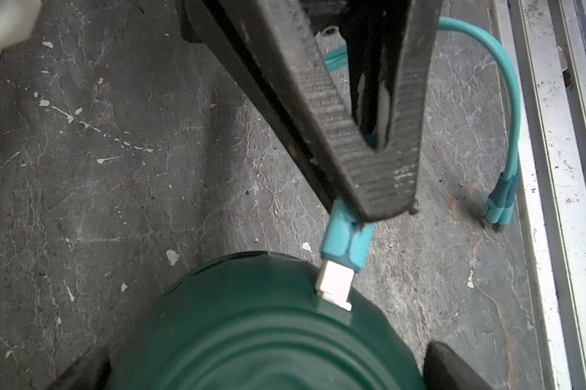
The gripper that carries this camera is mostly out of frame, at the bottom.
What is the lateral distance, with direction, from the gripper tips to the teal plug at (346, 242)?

1.8 cm right

